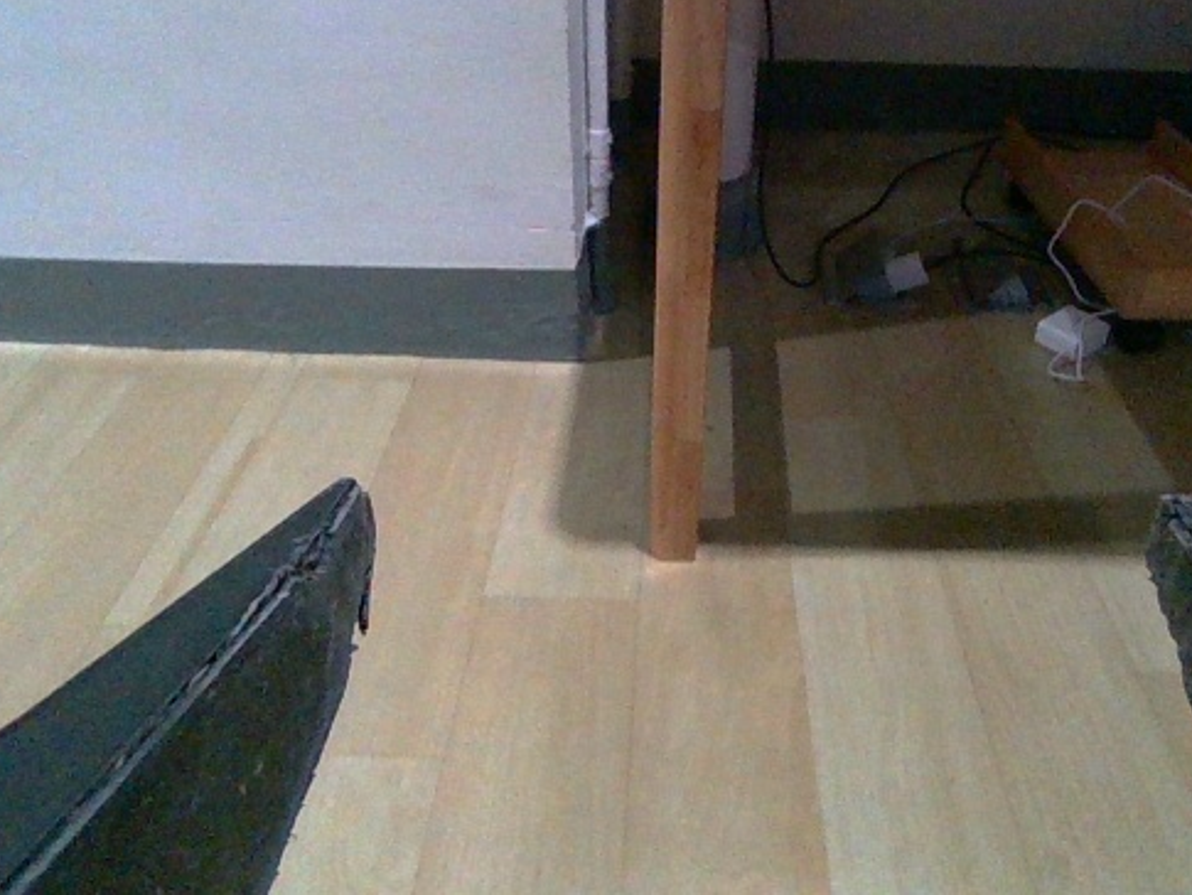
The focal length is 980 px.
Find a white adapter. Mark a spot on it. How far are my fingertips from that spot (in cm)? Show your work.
Where the fingertips would meet: pixel (758, 525), depth ≈ 10.2 cm
White adapter: pixel (1070, 330), depth ≈ 104.9 cm
Forward = object depth - fingertip depth = 104.9 - 10.2 = 94.7 cm
Right of the fingertips ≈ 41.8 cm
Down from the fingertips ≈ -0.9 cm
Total distance = √(forward² + right² + down²) = √(94.7² + 41.8² + (-0.9)²) = 103.5 cm
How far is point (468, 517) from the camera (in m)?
0.844
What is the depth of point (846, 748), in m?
0.654
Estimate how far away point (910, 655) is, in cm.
72.2
